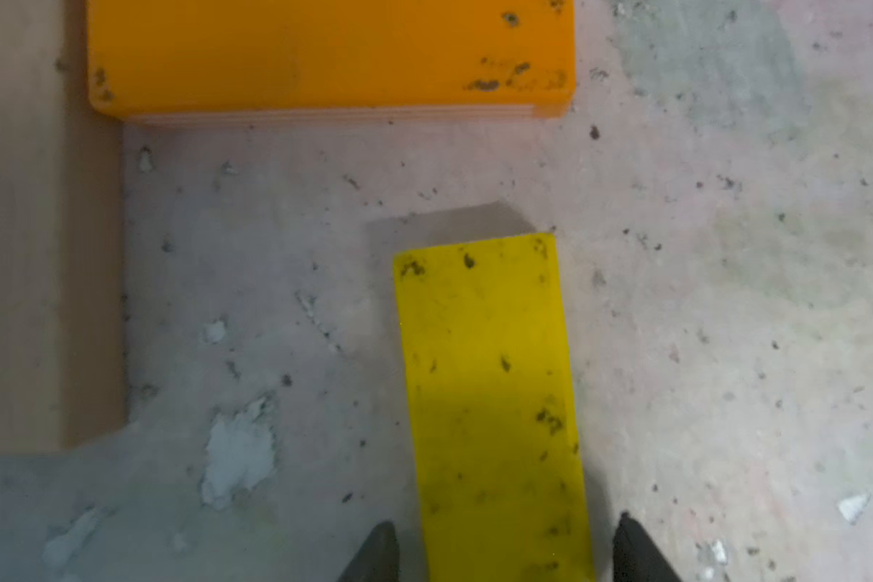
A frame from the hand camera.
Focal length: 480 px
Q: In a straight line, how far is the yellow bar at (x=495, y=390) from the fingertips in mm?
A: 31
